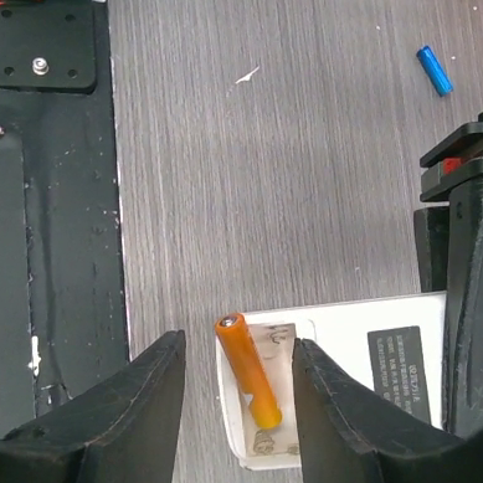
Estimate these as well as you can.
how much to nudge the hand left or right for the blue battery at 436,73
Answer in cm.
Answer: My estimate is 15.8 centimeters to the right.
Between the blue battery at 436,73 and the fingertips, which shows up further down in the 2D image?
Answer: The fingertips are further down in the 2D image.
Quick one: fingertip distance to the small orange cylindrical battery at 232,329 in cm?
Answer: About 0.8 centimeters straight-line.
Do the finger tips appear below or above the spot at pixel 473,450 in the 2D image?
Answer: In the 2D image, the finger tips are above the spot at pixel 473,450.
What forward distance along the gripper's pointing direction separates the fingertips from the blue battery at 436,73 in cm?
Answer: About 30.9 centimeters, forward only.
